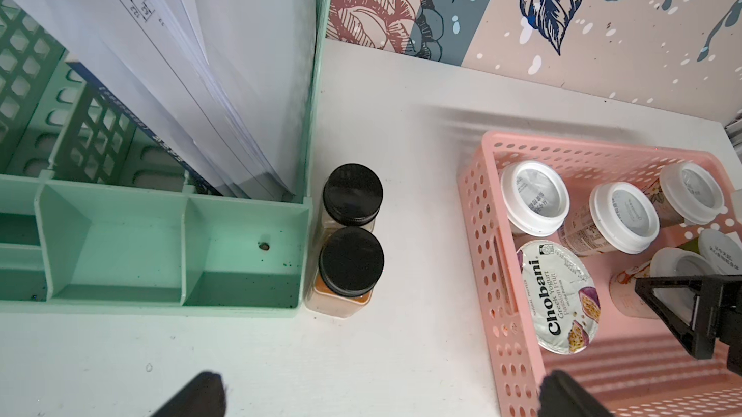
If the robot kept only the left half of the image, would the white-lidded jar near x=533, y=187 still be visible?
no

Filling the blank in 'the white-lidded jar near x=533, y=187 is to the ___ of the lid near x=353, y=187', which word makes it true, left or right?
right

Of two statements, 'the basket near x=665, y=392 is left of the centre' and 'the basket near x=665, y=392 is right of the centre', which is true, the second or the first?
the second

